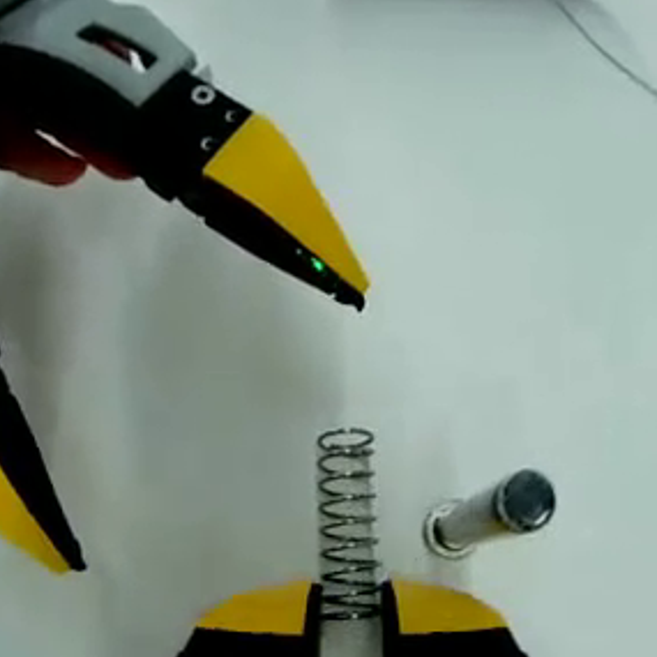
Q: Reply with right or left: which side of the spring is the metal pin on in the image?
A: right
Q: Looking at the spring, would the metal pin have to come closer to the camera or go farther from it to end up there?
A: farther
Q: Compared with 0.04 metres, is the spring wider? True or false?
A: False.
